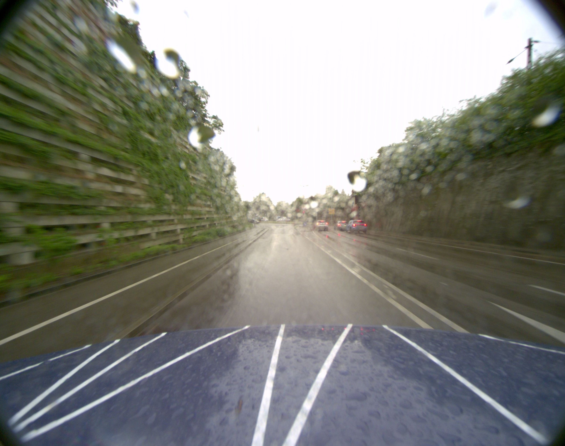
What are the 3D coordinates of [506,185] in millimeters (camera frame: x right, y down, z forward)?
(10966, -1953, 9780)

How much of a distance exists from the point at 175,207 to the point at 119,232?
455 cm

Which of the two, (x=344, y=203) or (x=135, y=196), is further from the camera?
(x=344, y=203)

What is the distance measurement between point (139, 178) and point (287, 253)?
7.74m

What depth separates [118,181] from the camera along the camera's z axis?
8127 mm

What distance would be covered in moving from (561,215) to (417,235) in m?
8.80

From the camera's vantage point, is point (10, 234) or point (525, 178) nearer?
point (10, 234)

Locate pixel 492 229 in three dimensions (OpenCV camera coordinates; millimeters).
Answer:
(10516, 229, 9985)

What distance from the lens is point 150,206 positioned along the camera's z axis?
9.60m

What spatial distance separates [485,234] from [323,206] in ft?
167

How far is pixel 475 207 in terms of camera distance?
36.8ft

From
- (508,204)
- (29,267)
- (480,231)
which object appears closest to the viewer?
(29,267)

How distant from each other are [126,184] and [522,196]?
686 inches

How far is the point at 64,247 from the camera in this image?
447cm

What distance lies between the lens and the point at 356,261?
787cm

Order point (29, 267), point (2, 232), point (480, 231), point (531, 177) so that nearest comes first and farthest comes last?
point (2, 232)
point (29, 267)
point (531, 177)
point (480, 231)

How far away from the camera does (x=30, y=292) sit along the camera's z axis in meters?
4.14

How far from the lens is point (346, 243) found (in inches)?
528

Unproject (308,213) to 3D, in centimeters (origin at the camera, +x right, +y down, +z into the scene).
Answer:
(800, -386, 6356)

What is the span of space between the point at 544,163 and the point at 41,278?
17390 mm

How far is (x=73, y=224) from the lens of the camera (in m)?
5.92

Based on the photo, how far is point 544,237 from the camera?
7843 millimetres

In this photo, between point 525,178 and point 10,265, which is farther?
point 525,178
